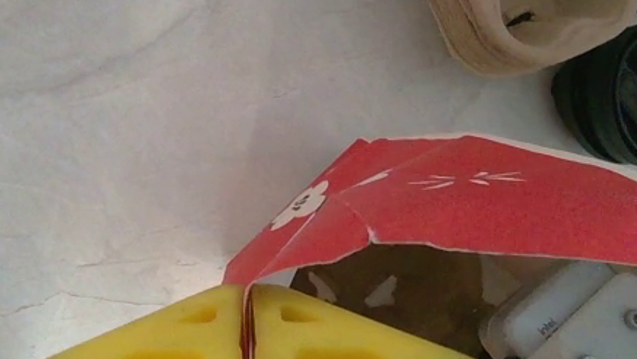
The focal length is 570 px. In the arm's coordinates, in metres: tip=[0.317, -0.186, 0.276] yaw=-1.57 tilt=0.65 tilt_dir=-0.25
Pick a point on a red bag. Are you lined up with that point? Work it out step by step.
Red bag: pixel (486, 200)
Spot straight below the gripper: (164, 232)
Gap right in the picture ≈ 0.043 m
Gap up in the picture ≈ 0.018 m
Picture right, in the arm's axes = (cos(yaw), sin(yaw)) = (cos(-1.57), sin(-1.57)) = (0.001, -1.000)
Picture up, in the arm's axes = (-sin(yaw), cos(yaw)) = (1.000, 0.001)
Move = gap right × picture right + gap up × picture up = 0.043 × (0.001, -1.000) + 0.018 × (1.000, 0.001) = (0.018, -0.043) m
Goal = tip + move = (0.317, -0.186) + (0.018, -0.043) = (0.335, -0.229) m
Length of the move = √(0.018² + (-0.043)²) = 0.047 m
Lined up (within 0.02 m)? 0.047 ≥ 0.02, so no
